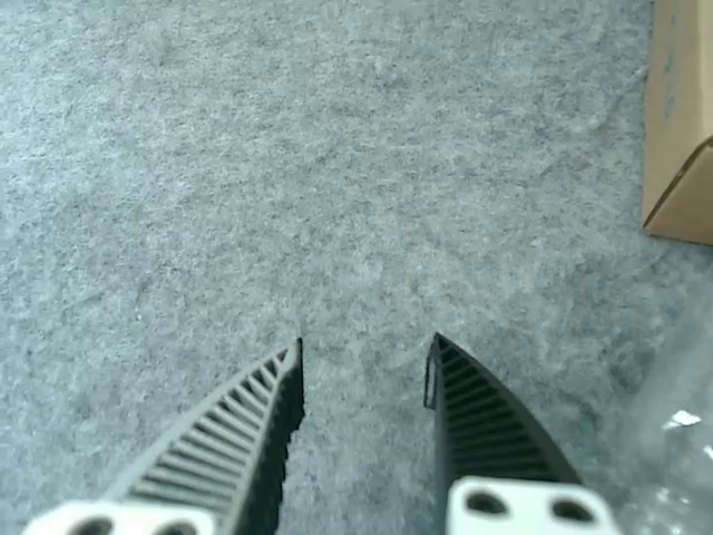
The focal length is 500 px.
* **dist the spot at pixel 479,358 to the spot at pixel 517,271 (cm):** 3.8
* **closer one (the spot at pixel 315,479, the spot at pixel 296,86):** spot at pixel 315,479
* **camera-to-spot at pixel 504,438 distance (cm):** 8.9
* **the spot at pixel 538,315 to the spot at pixel 315,479 dist (cm):** 9.8
